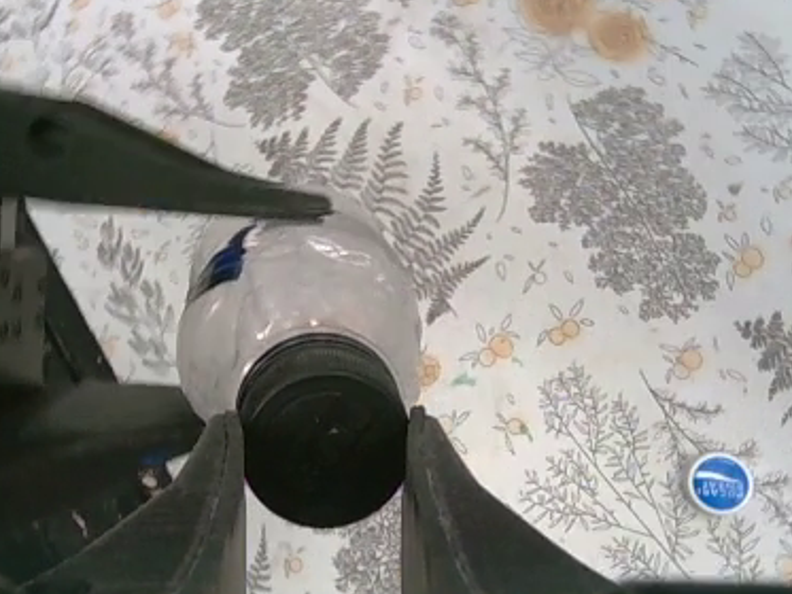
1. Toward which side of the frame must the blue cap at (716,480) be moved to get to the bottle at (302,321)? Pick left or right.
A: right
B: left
B
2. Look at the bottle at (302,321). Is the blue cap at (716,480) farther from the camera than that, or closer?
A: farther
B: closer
A
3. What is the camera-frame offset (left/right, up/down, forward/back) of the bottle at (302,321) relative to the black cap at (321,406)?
Left by 0.4 cm, up by 1.4 cm, forward by 1.7 cm.
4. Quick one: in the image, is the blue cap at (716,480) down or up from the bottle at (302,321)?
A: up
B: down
B
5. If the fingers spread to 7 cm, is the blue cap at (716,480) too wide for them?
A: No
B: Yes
A
